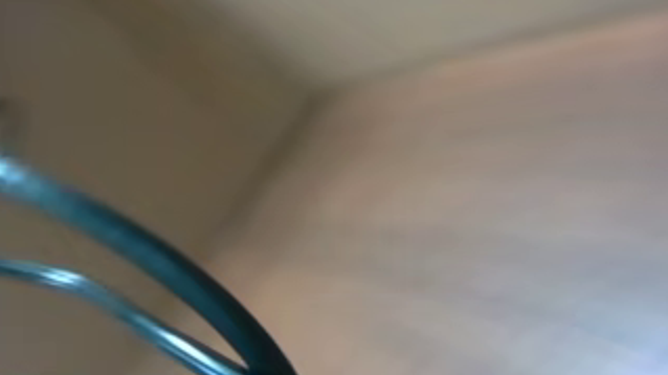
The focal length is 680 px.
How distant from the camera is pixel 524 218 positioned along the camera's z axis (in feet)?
1.453

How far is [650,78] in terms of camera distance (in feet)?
1.397

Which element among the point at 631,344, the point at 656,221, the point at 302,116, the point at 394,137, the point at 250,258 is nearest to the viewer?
the point at 631,344

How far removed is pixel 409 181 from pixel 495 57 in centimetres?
13.9

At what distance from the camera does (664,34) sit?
441 millimetres

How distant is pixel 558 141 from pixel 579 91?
0.045 meters

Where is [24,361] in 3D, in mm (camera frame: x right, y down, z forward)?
(-390, 219, 840)

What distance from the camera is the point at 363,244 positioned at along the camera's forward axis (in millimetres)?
605

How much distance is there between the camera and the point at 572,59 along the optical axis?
510 mm

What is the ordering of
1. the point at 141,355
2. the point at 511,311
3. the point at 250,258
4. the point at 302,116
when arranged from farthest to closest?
the point at 302,116, the point at 141,355, the point at 250,258, the point at 511,311

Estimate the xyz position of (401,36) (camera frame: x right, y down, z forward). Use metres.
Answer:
(0.074, -0.168, 0.756)

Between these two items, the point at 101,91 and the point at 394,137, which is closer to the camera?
the point at 394,137

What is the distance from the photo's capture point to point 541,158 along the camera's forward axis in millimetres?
469

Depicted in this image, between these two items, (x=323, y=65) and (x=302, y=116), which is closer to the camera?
(x=323, y=65)

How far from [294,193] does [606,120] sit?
46.5 centimetres

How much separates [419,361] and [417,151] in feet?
0.796

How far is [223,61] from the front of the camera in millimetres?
989

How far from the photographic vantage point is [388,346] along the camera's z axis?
477 mm

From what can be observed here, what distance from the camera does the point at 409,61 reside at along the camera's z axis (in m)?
0.792

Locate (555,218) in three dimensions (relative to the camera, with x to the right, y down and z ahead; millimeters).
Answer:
(133, 19, 416)

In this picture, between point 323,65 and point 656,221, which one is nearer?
point 656,221

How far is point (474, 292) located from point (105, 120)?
668 millimetres

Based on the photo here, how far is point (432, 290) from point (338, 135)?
397 millimetres
